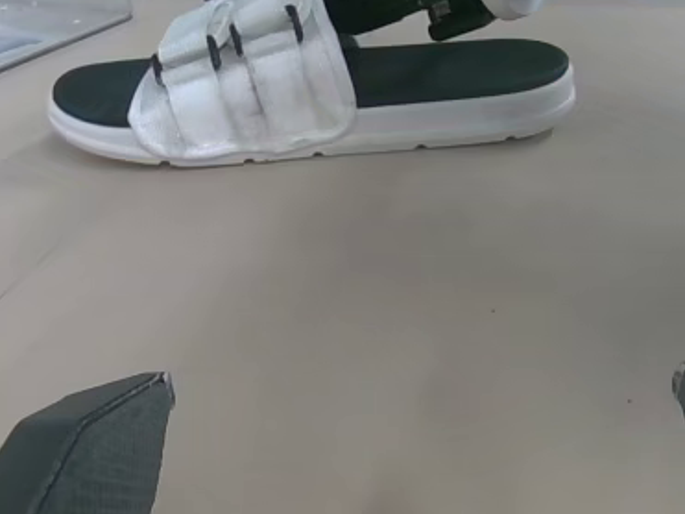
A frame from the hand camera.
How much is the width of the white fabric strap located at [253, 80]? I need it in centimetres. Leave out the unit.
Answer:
10.2
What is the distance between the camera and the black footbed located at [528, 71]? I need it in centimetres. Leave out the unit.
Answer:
36.4
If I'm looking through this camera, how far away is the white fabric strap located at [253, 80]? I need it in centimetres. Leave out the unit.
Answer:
33.1
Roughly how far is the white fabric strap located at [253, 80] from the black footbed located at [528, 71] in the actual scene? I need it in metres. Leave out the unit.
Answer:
0.137
